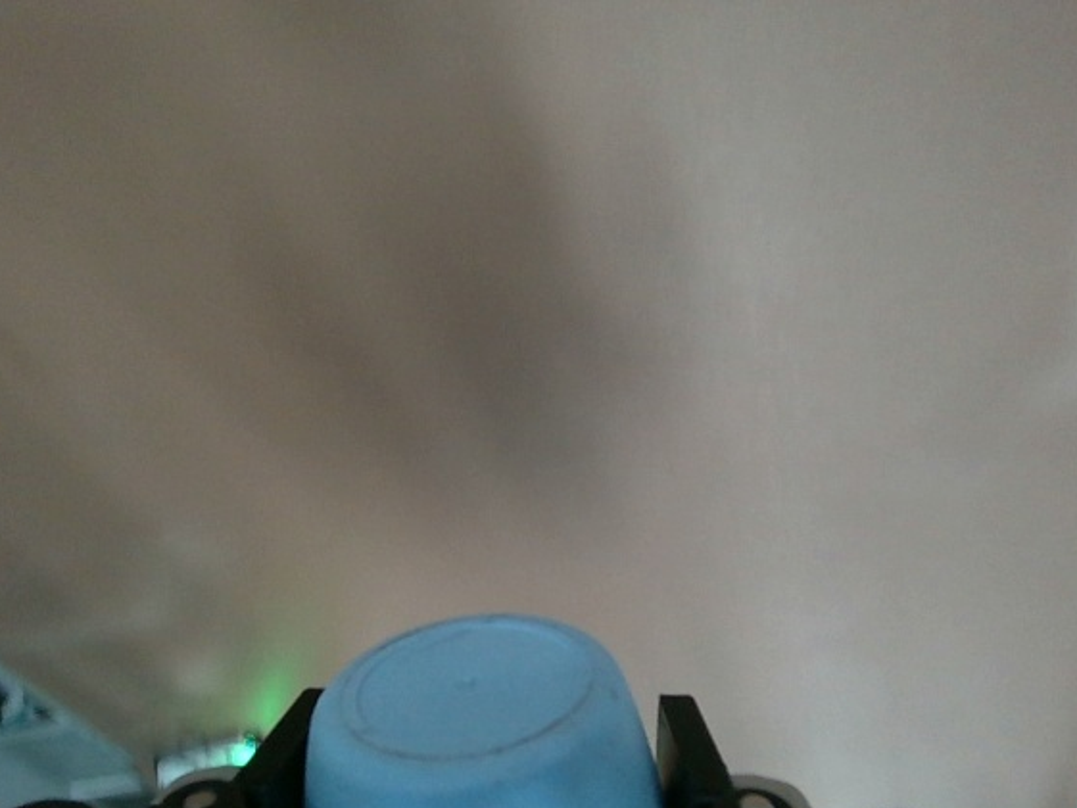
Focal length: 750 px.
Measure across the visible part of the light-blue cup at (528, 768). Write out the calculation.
True size ≈ 5.9 cm
Endpoints: (308, 768), (653, 768)
Apparent size = 653 - 308 = 345 px
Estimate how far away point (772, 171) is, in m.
0.440
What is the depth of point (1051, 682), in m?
0.802
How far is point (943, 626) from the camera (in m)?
0.736
